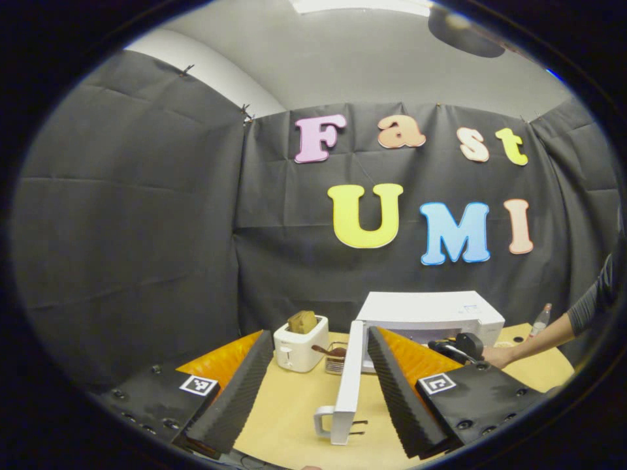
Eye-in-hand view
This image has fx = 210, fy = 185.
> Is distance camera to the microwave at (431,312) smaller than 0.21 m? True or false?
false
> Find the distance between the spot at pixel (449,141) and the camera. [m]
0.890
> Distance to the spot at pixel (353,198) exceeds distance to the spot at pixel (294,351) by how much, in m?
0.420
> The microwave at (431,312) is how far from the spot at pixel (268,109), in m?
2.967
> What's the camera's distance to the spot at pixel (317,179), in m?
1.056
> From this vantage point, how far off is the spot at pixel (258,109), in m?
2.116
